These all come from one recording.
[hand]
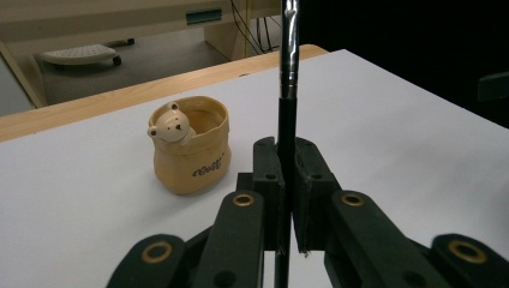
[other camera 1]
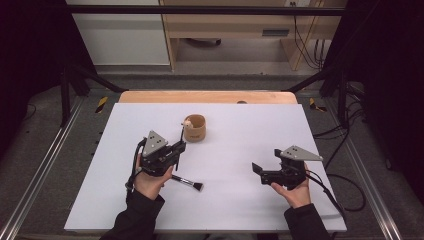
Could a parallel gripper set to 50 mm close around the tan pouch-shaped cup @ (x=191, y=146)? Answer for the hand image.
No
